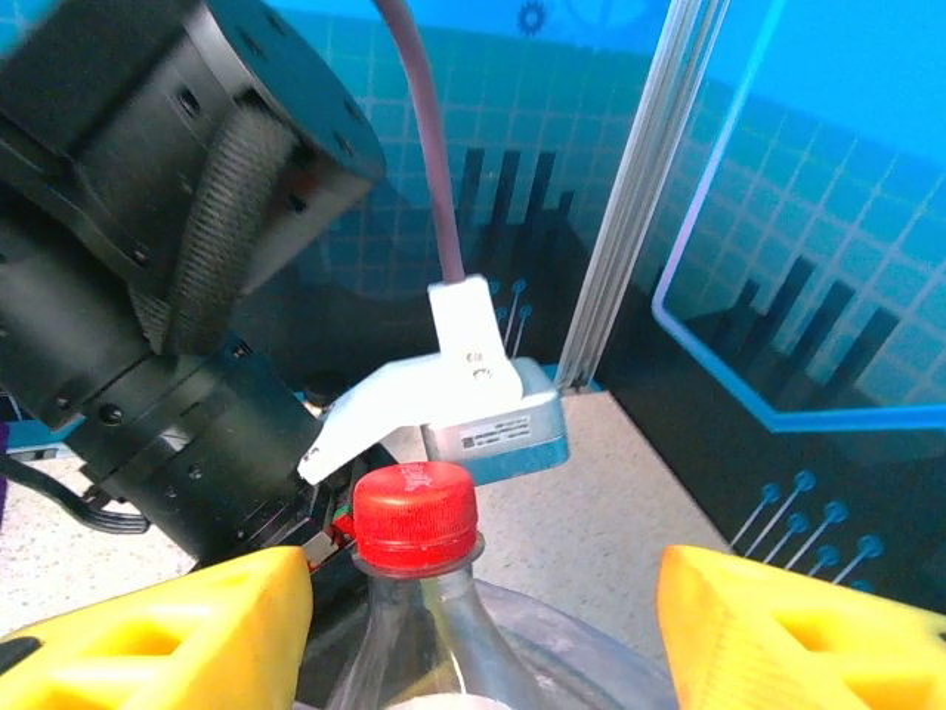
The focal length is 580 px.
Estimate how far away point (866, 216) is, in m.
0.466
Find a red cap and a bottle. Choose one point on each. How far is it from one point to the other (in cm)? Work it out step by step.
Red cap: pixel (416, 509), depth ~ 9.1 cm
Bottle: pixel (432, 654), depth ~ 9.3 cm
Offset in the image plane ~ 2.4 cm
Depth offset = 9.3 - 9.1 = 0.2 cm
Straight-line distance = sqrt(offset in the image plane**2 + depth offset**2) = sqrt(2.4**2 + 0.2**2) = 2.4 cm
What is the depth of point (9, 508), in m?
0.516
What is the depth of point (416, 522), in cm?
9.1
